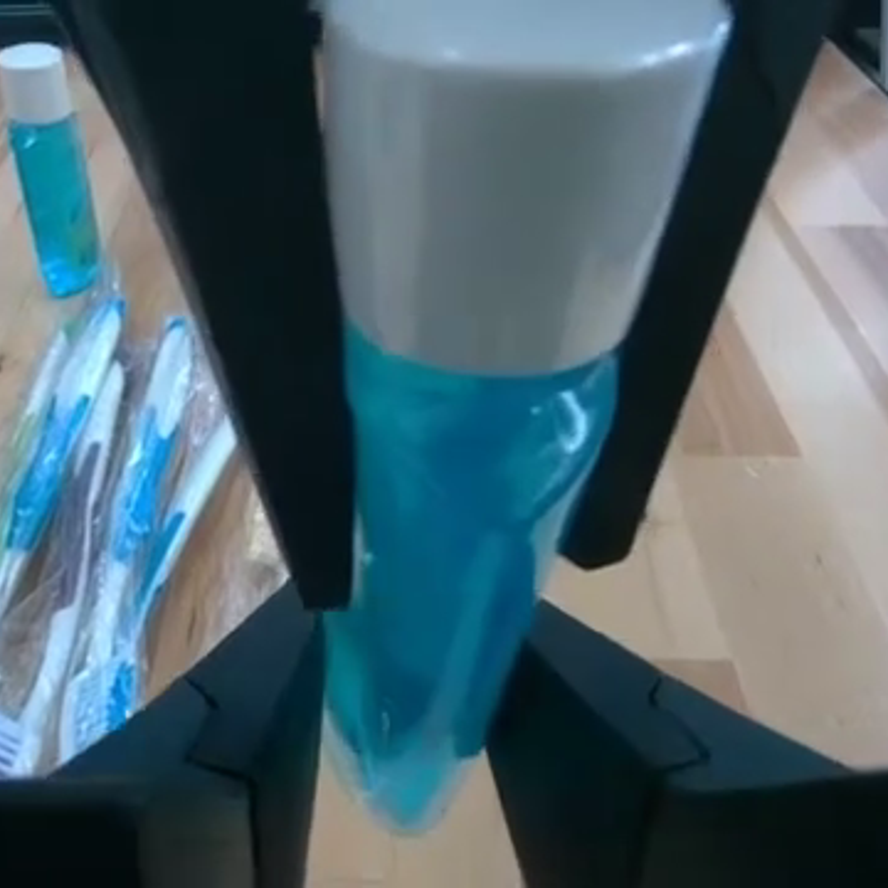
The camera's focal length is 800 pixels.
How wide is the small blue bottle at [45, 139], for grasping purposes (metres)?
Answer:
My estimate is 0.025 m.
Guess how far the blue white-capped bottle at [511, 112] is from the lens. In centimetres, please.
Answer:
The camera is 3.8 cm from the blue white-capped bottle at [511, 112].
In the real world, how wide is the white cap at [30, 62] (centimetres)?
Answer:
2.2 cm or so.
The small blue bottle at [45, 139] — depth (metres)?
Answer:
Roughly 0.284 m.
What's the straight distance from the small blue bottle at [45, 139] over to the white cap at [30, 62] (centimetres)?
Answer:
Looks like 2.5 cm.
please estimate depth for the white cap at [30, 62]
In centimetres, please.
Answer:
Roughly 27.0 cm.
